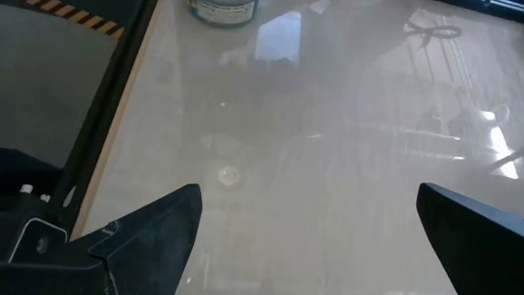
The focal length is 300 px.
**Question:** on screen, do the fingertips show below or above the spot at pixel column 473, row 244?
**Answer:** In the image, the fingertips are above the spot at pixel column 473, row 244.

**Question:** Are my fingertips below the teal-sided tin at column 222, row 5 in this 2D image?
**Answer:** Yes.

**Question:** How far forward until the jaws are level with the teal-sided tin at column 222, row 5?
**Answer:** It's 0.252 metres.

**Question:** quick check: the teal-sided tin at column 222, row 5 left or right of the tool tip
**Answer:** Confirmed: left.

